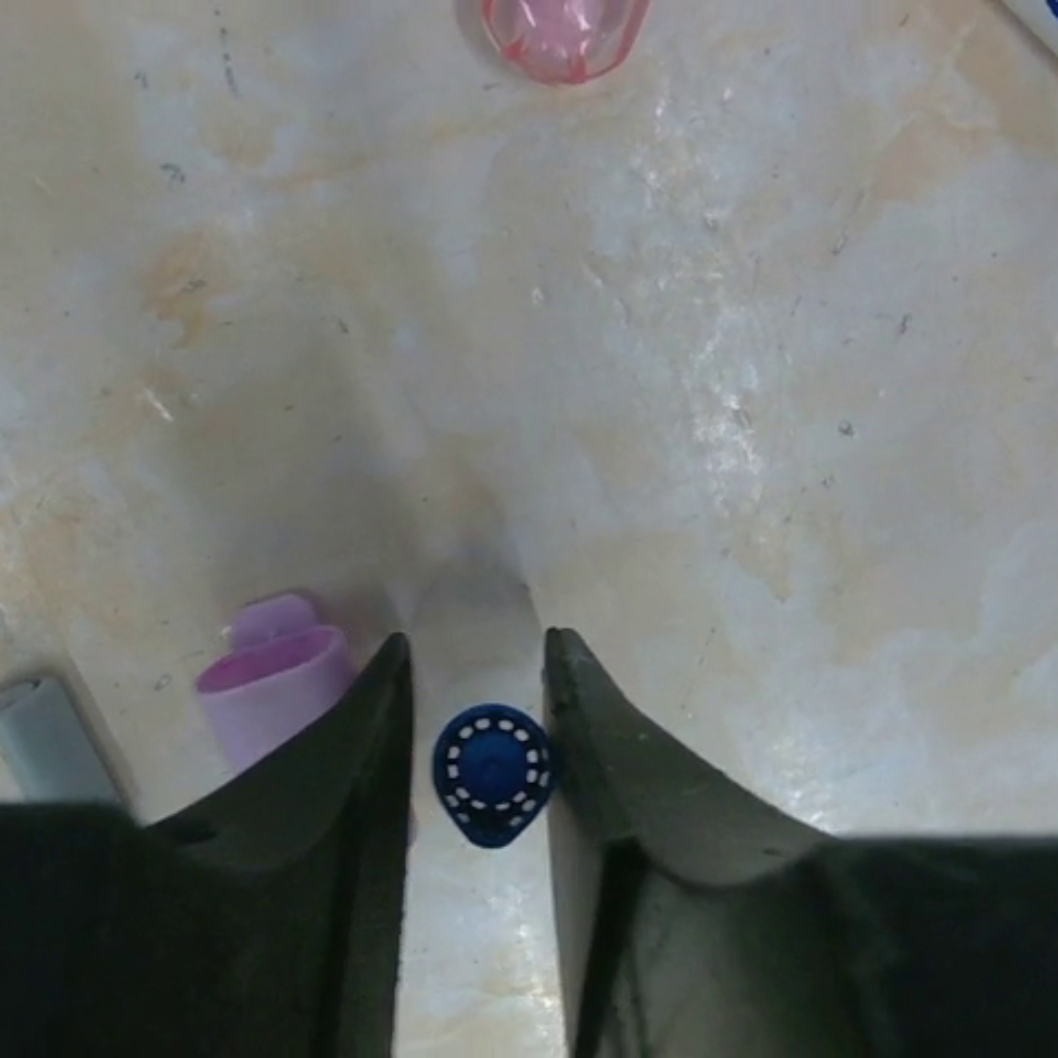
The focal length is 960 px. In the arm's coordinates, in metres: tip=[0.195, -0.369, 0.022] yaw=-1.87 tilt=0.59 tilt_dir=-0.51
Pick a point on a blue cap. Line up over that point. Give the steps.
Blue cap: at (492, 759)
Where the gripper would land: (485, 652)
Error right in the picture: about -0.003 m
Error up in the picture: about 0.000 m
Picture right, in the arm's axes = (cos(yaw), sin(yaw)) = (cos(-1.87), sin(-1.87)) = (-0.295, -0.956)
Picture up, in the arm's axes = (-sin(yaw), cos(yaw)) = (0.956, -0.295)
Move = error right * picture right + error up * picture up = -0.003 * (-0.295, -0.956) + 0.000 * (0.956, -0.295) = (0.001, 0.003) m
New position = tip + move = (0.195, -0.369) + (0.001, 0.003) = (0.196, -0.366) m
Length of the move = sqrt(0.001^2 + 0.003^2) = 0.003 m
Lined up before moving (within 0.02 m)? 0.003 < 0.02, so yes
